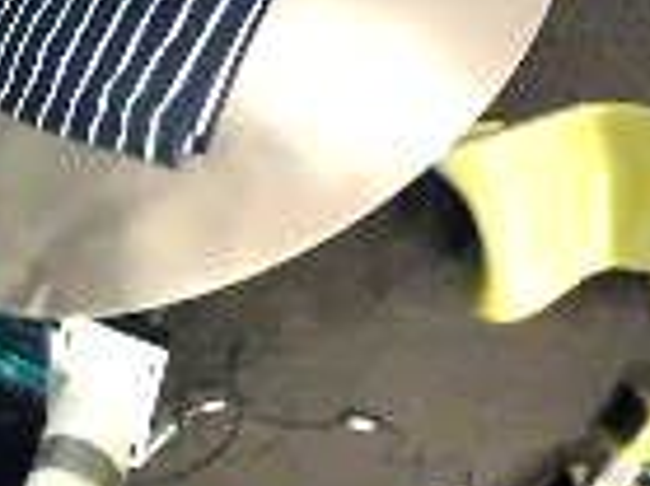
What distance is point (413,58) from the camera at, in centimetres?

31.2 cm from the camera.

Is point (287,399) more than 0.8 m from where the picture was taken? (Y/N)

Y

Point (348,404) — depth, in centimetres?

I'd estimate 132.9 cm.

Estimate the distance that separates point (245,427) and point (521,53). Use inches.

It comes to 55.2 in.

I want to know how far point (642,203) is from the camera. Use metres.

The depth is 0.662 m.

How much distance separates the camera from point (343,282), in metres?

1.195 m from the camera.

